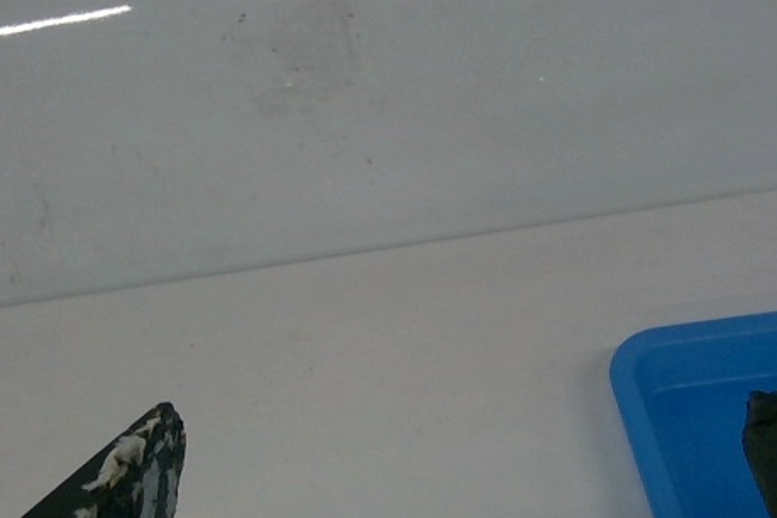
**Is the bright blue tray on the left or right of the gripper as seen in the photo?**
Right

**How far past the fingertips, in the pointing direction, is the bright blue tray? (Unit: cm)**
23.7 centimetres

